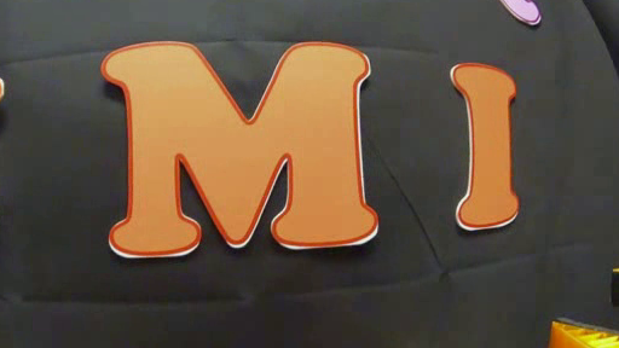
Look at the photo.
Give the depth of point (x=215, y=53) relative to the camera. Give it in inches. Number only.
21.4
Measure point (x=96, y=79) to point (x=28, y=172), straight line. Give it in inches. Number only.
7.5
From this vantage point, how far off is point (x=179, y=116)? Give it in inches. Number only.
20.2
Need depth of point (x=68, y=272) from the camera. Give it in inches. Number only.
18.3
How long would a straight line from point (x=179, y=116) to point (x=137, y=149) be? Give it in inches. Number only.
3.1
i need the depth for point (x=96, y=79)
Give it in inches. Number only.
19.6
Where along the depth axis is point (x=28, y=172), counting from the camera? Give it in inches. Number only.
17.9
